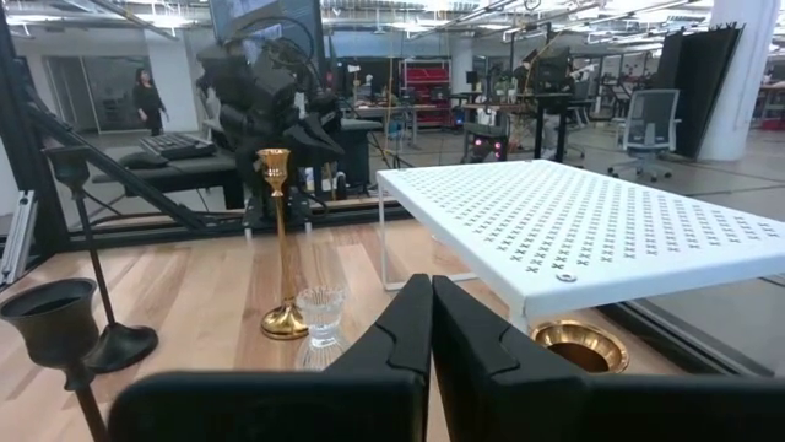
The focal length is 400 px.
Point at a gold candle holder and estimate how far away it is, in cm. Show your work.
Pixel: (282, 323)
Opposite edges: (280, 148), (284, 339)
Size in the image = sqrt((284 - 280)^2 + (339 - 148)^2) = 191 px
Actual size: about 19.5 cm
Depth = focal length * actual size / size in the image = 400 * 19.5 / 191 = 40.8 cm
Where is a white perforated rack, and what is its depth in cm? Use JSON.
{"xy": [577, 240], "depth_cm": 25.0}
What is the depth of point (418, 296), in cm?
8.6
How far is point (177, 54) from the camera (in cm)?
375.0
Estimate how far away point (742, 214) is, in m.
0.287
